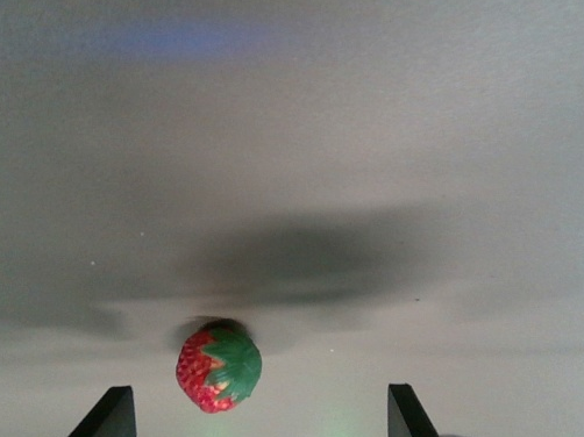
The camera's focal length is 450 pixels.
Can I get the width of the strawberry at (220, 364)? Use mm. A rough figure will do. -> 31 mm.
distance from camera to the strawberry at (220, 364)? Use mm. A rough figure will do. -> 166 mm.
